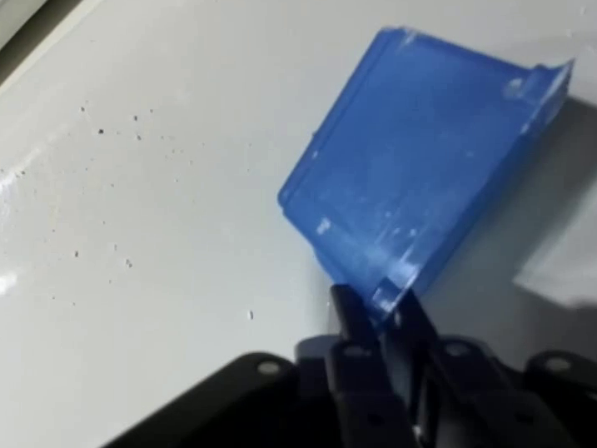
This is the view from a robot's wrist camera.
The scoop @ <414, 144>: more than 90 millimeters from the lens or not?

Yes.

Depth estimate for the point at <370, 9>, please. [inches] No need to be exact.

Around 8 inches.

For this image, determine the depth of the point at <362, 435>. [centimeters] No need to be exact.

Around 9 centimeters.

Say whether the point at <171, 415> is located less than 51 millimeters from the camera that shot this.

No.

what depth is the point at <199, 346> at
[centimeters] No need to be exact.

Around 22 centimeters.

